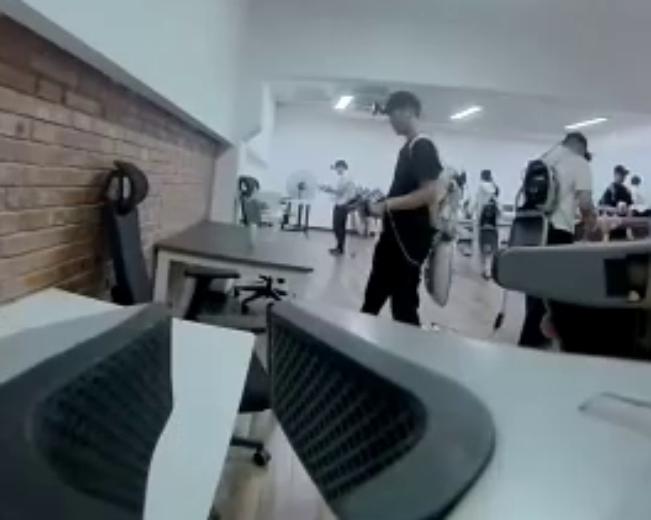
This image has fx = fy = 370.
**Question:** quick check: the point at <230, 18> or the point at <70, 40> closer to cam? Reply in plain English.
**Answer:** Looks like the point at <70, 40>.

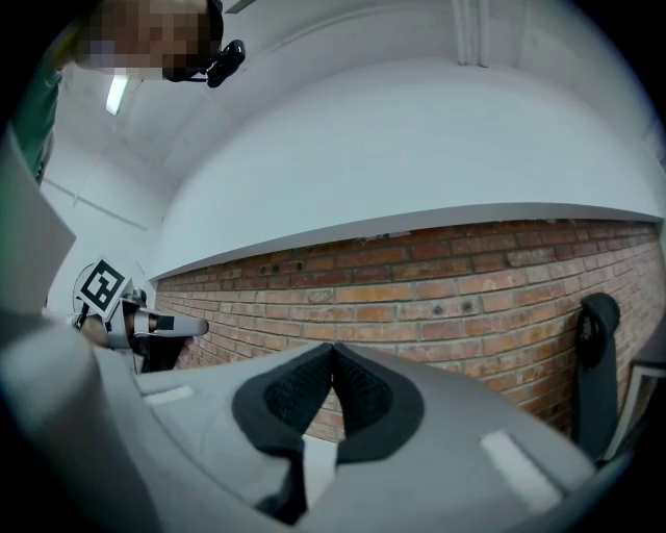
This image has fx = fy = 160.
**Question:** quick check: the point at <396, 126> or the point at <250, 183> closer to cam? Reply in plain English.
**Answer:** Looks like the point at <396, 126>.

